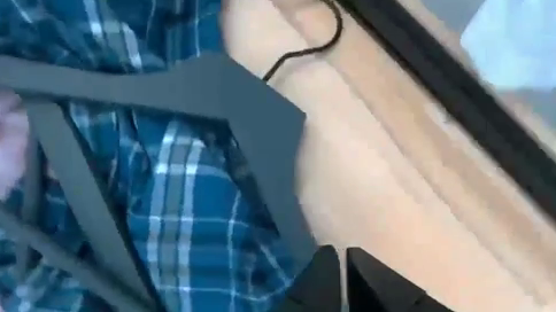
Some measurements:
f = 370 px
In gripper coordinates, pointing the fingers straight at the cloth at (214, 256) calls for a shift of 2.4 inches left and 1.7 inches down.
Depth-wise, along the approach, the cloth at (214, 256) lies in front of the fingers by 3.1 inches.
